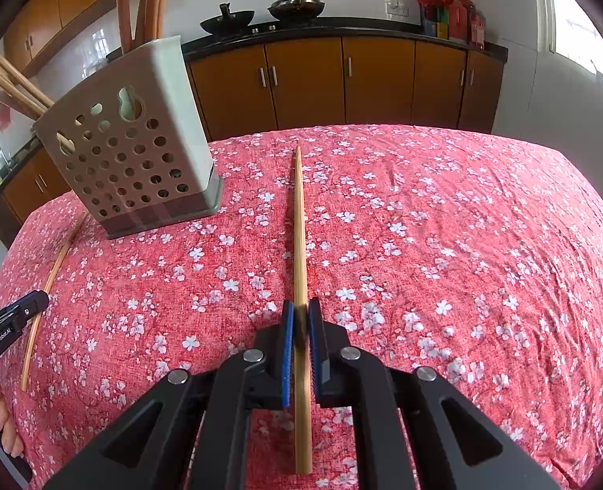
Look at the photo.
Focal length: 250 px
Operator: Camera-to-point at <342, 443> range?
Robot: The camera depth at the point at <342, 443> is 0.084 m.
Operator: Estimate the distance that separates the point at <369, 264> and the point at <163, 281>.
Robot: A straight line from the point at <369, 264> to the point at <163, 281> would be 0.140 m long.
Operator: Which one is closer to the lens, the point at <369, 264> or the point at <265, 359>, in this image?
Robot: In the depth comparison of the point at <369, 264> and the point at <265, 359>, the closer one is the point at <265, 359>.
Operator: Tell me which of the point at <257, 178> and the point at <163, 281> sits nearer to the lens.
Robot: For the point at <257, 178> versus the point at <163, 281>, closer to the camera is the point at <163, 281>.
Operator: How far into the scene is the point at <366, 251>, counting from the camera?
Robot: The point at <366, 251> sits 0.155 m from the camera.
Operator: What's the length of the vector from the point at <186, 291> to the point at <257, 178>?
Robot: The estimated distance from the point at <257, 178> to the point at <186, 291> is 0.124 m.
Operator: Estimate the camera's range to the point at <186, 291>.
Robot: Along the camera's viewing axis, the point at <186, 291> is 0.147 m out.
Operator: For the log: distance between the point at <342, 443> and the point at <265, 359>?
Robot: The direct distance between the point at <342, 443> and the point at <265, 359> works out to 0.060 m.
